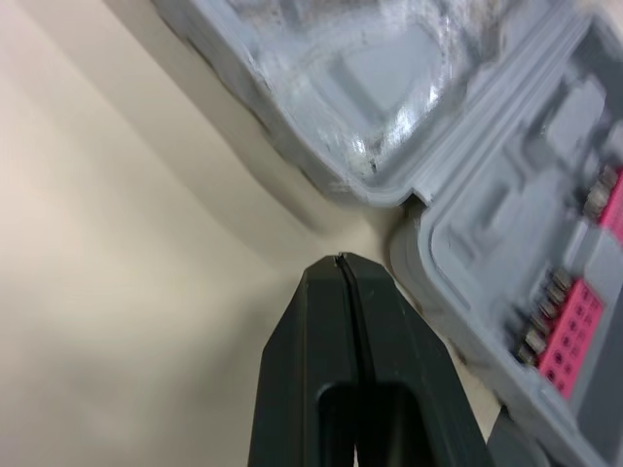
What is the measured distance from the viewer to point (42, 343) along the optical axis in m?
0.093

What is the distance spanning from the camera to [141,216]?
107 millimetres

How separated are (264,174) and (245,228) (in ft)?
0.061

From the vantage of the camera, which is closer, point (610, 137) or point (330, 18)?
point (330, 18)

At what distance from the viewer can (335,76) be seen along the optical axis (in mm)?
136

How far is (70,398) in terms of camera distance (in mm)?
93

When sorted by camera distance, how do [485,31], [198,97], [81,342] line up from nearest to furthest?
[81,342] → [198,97] → [485,31]

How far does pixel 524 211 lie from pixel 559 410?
7.4 cm

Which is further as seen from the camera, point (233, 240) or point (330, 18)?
point (330, 18)

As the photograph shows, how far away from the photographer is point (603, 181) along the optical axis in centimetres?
17.7

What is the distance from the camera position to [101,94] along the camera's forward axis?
109 mm

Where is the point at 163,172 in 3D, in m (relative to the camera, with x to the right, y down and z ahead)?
(-0.043, -0.018, 0.111)

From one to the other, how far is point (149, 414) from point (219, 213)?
0.188 ft

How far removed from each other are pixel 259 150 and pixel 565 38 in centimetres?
17.4

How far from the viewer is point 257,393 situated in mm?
60

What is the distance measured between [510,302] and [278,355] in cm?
11.3

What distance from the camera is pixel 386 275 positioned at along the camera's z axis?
3.14 inches

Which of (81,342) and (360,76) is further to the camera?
(360,76)

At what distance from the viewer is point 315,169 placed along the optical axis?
12.0cm

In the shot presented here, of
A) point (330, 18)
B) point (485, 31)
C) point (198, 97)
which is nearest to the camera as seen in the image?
point (198, 97)

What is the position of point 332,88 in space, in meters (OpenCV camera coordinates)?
(0.008, -0.052, 0.134)

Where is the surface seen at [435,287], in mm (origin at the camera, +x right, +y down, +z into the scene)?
(41, 17, 122)

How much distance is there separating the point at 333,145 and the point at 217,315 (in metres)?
0.066
